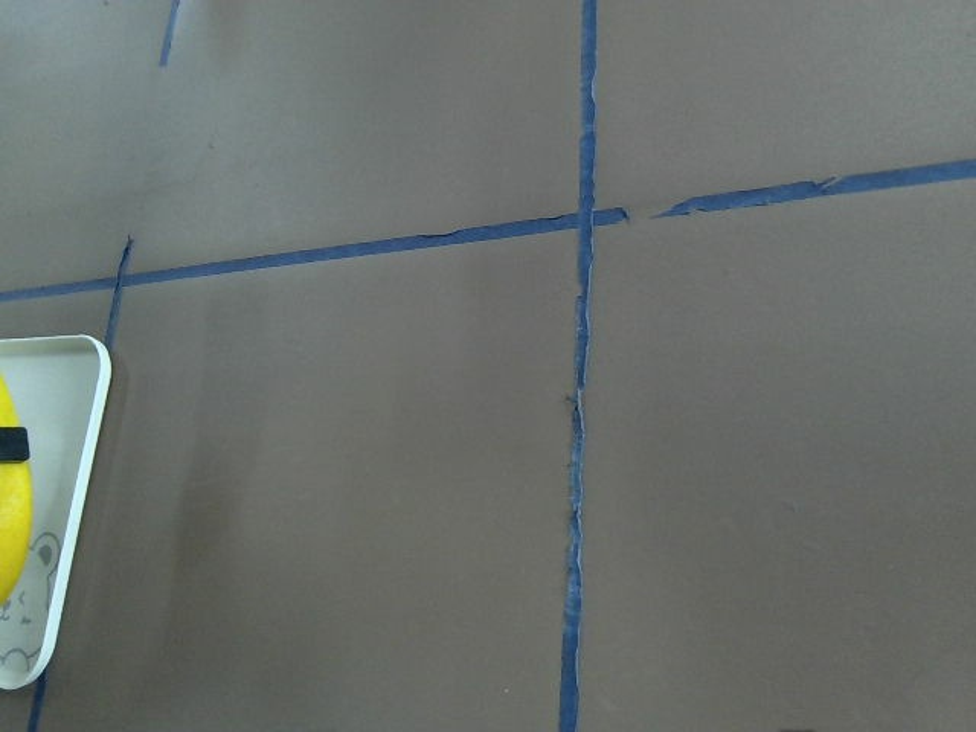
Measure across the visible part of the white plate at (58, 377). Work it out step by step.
Physical size ≈ 23.9 cm
Opposite edges: (55, 337), (55, 639)
Apparent size = 639 - 337 = 302 px
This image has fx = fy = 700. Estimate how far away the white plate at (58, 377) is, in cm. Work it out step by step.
Depth = focal length * physical size / apparent size = 700 * 23.9 / 302 = 55.4 cm
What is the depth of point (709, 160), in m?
0.399
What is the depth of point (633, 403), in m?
0.384
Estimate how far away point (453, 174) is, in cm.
47.0
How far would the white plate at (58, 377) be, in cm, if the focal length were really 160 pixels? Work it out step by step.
Depth = focal length * physical size / apparent size = 160 * 23.9 / 302 = 12.7 cm
